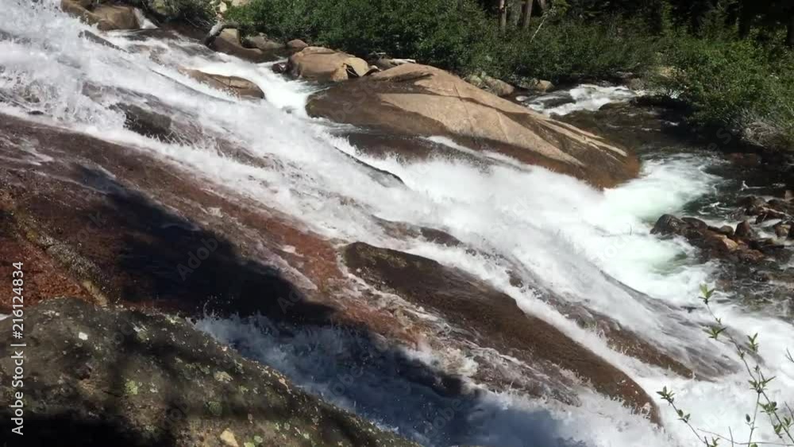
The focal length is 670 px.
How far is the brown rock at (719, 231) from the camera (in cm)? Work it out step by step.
Edges: (708, 225), (733, 233)
True size: about 39.6 cm
Apparent size = sqrt((733 - 708)^2 + (233 - 225)^2) = 26 px
Depth = focal length * true size / apparent size = 670 * 39.6 / 26 = 1020.5 cm
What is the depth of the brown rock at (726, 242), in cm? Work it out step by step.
Edges: (720, 234), (735, 251)
True size: about 31.7 cm
Apparent size = sqrt((735 - 720)^2 + (251 - 234)^2) = 23 px
Depth = focal length * true size / apparent size = 670 * 31.7 / 23 = 923.4 cm
